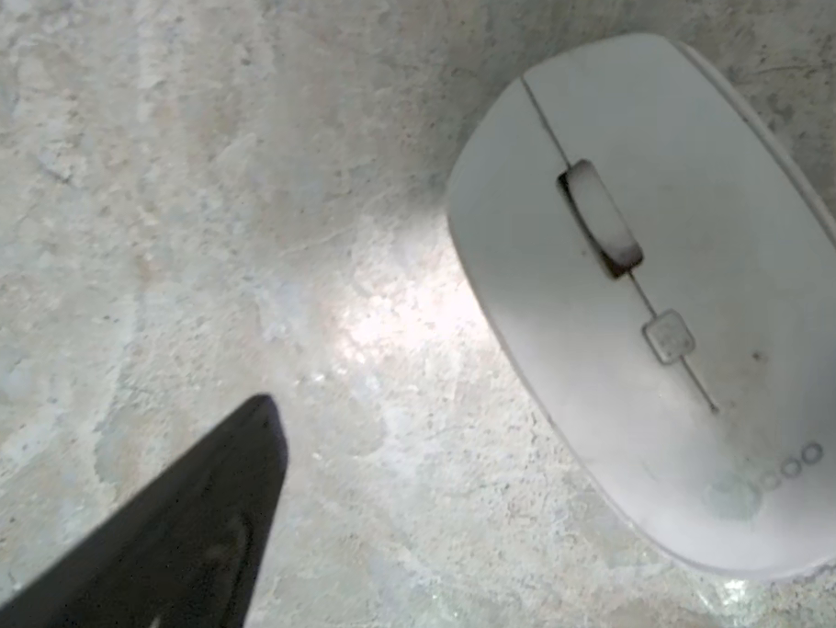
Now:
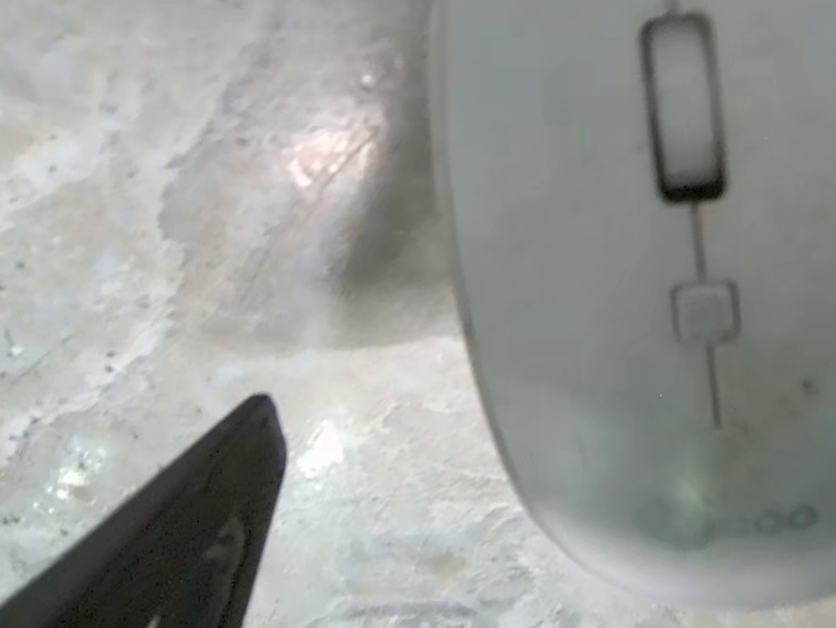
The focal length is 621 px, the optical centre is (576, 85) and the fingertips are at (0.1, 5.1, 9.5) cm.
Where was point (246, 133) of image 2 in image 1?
[137, 399]
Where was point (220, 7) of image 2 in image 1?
[106, 324]
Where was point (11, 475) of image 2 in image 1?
out of view
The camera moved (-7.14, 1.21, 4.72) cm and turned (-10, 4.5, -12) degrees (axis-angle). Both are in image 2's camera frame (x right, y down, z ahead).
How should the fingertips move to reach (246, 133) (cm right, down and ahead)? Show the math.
In image 1: (137, 399)
Lens distortion: small
With the camera's turn undone = (137, 399) rotated by (10, -4.5, 12) degrees = (43, 188)
Disparity in x = 43 - 246 = -203 px
Pixels from centre = 43 - 576 = -533 px
Depth = (focal length × move right - pixels from centre × move ahead) / disparity = (621 × (-7.14) - (-533) × 4.72) / (-203) = (-4433.94 - (-2515.76)) / (-203) = -1918.18 / (-203) = 9.4 cm
Right of the camera = (x - centre x) × depth / focal length = (246 - 576) × 9.4 / 621 = -5.0 cm
Down from the camera = (y - centre y) × depth / focal length = (133 - 85) × 9.4 / 621 = 0.7 cm
From the fingertips = (right, down, depth) - fingertips = (-5.0, 0.7, 9.4) - (0.1, 5.1, 9.5) = (-5.1, -4.4, -0.1) cm
If I closed now, would that point be between the fingertips? no
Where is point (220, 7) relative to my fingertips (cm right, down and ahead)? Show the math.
In image 1: (106, 324)
Lens distortion: small
With the camera's turn undone = (106, 324) rotated by (10, -4.5, 12) degrees = (14, 110)
Disparity in x = 14 - 220 = -206 px
Pixels from centre = 14 - 576 = -562 px
Depth = (focal length × move right - pixels from centre × move ahead) / disparity = (621 × (-7.14) - (-562) × 4.72) / (-206) = (-4433.94 - (-2652.64)) / (-206) = -1781.3 / (-206) = 8.6 cm
Right of the camera = (x - centre x) × depth / focal length = (220 - 576) × 8.6 / 621 = -4.9 cm
Down from the camera = (y - centre y) × depth / focal length = (7 - 85) × 8.6 / 621 = -1.1 cm
From the fingertips = (right, down, depth) - fingertips = (-4.9, -1.1, 8.6) - (0.1, 5.1, 9.5) = (-5.0, -6.2, -0.9) cm
If I closed now, would that point be between the fingertips? no
